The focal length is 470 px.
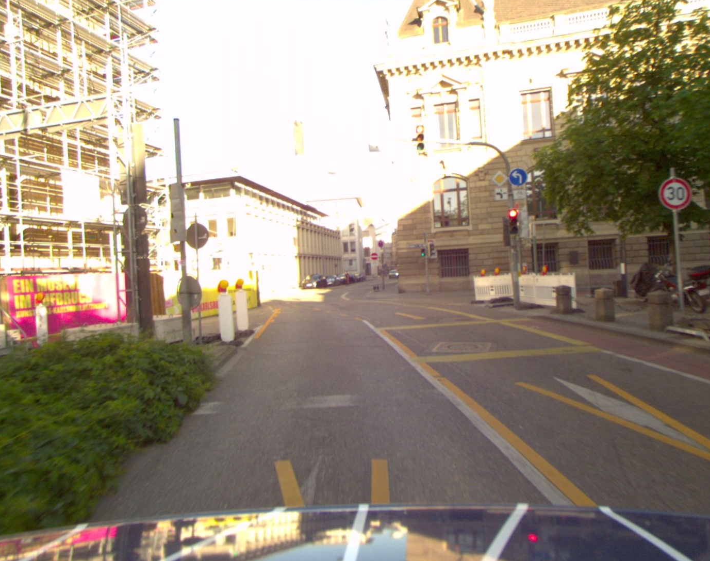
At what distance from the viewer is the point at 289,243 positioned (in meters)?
54.5

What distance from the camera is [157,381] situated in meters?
5.24

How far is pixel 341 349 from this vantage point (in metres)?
9.92

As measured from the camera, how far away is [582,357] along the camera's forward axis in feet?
27.1

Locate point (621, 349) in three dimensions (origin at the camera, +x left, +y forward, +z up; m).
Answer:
(-5.03, 8.76, -1.30)

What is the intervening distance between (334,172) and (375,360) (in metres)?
22.0

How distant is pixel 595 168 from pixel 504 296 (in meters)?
5.88

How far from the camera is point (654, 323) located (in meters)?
8.74

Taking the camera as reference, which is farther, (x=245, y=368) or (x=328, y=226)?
(x=328, y=226)

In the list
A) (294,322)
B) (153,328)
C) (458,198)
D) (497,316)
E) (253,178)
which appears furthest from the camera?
(253,178)

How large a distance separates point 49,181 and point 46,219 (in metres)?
3.66

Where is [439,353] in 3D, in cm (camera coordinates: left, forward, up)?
(-167, 919, -142)

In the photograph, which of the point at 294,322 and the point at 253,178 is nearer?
the point at 294,322

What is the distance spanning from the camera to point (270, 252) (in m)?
48.3

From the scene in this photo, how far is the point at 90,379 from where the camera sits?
4654 millimetres

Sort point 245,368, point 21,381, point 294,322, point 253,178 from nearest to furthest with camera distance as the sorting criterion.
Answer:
point 21,381 → point 245,368 → point 294,322 → point 253,178

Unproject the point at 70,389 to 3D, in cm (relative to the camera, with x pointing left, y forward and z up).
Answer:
(263, 444, -101)

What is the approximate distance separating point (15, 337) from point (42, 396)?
364 inches

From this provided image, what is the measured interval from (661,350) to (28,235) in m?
22.0

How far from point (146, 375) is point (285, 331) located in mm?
8642

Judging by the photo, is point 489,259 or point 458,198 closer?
point 489,259

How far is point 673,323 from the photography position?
1120cm

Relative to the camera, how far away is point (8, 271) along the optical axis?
54.6 ft
